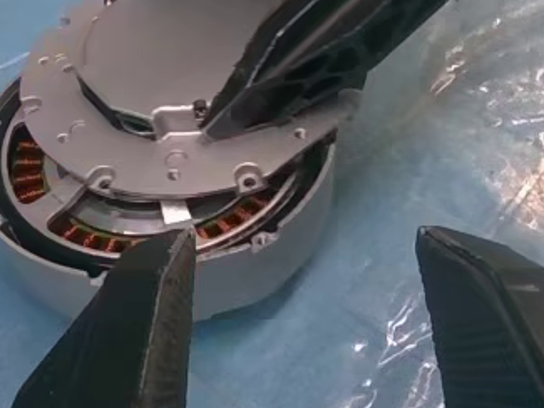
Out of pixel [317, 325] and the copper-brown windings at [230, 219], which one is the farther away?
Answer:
Pixel [317, 325]
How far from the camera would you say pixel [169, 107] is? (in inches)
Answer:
About 5.8 inches
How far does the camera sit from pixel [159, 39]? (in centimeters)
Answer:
About 15.9 centimeters
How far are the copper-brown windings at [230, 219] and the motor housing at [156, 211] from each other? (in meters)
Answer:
About 0.016 meters
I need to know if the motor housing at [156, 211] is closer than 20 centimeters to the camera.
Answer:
Yes
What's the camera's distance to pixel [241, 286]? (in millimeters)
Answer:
About 154 millimeters
